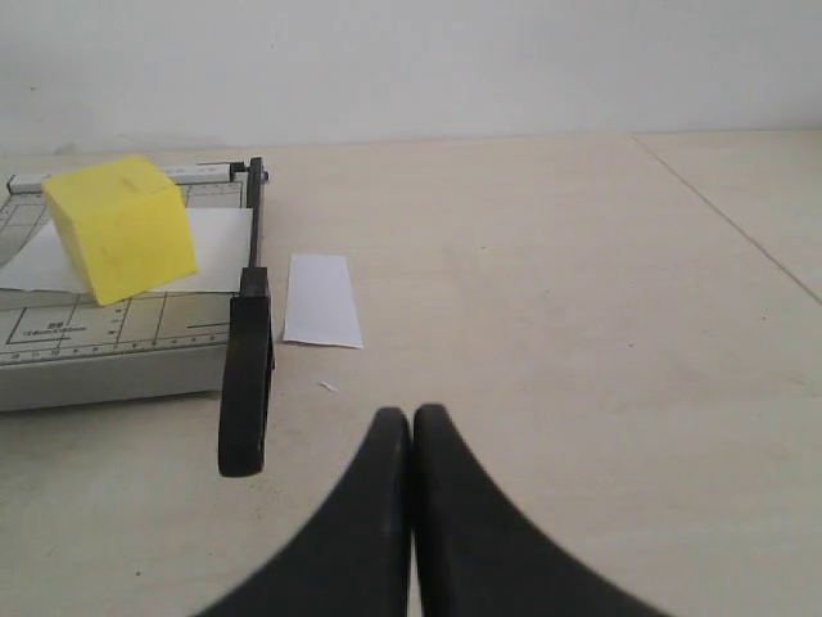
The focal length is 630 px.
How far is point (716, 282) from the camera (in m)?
0.483
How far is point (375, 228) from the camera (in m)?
0.530
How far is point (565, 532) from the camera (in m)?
0.302
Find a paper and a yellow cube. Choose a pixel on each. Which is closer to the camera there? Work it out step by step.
Paper: pixel (321, 311), depth ≈ 43.2 cm
Yellow cube: pixel (118, 211), depth ≈ 35.2 cm
Comparison: 35.2 < 43.2
Closer to the camera: yellow cube
